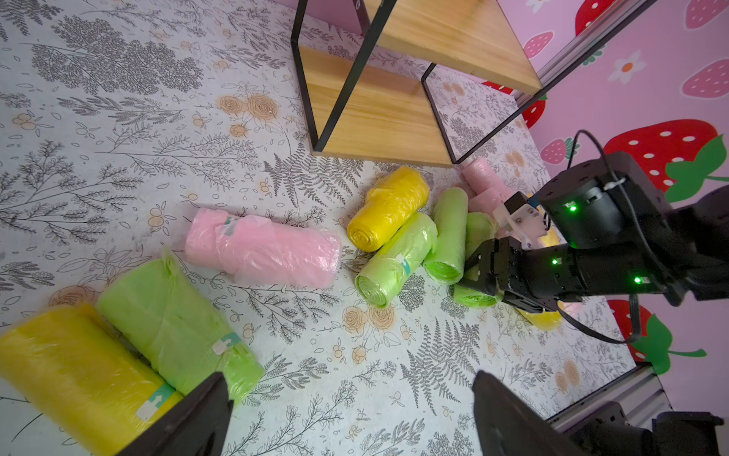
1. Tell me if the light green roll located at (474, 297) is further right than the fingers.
Yes.
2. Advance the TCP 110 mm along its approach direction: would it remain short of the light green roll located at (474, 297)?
Yes.
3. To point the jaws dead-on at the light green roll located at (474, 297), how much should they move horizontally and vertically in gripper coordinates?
172 mm to the right, 152 mm down.
